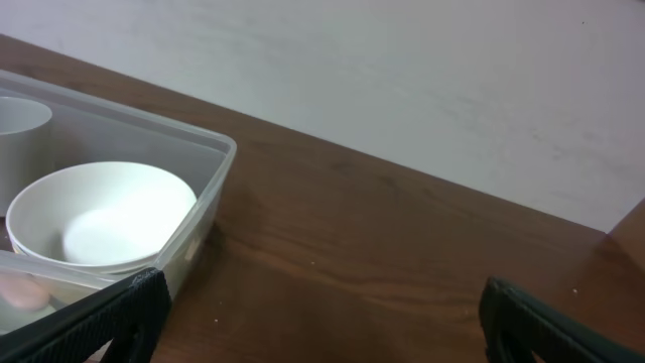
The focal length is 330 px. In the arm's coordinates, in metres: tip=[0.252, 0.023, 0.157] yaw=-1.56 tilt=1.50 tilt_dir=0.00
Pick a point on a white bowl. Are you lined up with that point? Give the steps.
White bowl: pixel (95, 217)
Where the gripper would land if lowered straight down: below the picture
Gap right in the picture: about -0.157 m
Gap up in the picture: about 0.144 m
Picture right, in the arm's axes = (cos(yaw), sin(yaw)) = (cos(-1.56), sin(-1.56)) = (0.011, -1.000)
Picture up, in the arm's axes = (-sin(yaw), cos(yaw)) = (1.000, 0.011)
Move = gap right * picture right + gap up * picture up = -0.157 * (0.011, -1.000) + 0.144 * (1.000, 0.011) = (0.142, 0.159) m
New position = tip + move = (0.252, 0.023) + (0.142, 0.159) = (0.394, 0.182) m
Distance to move = sqrt(0.142^2 + 0.159^2) = 0.213 m
Lined up (within 0.02 m)? 0.213 >= 0.02, so no
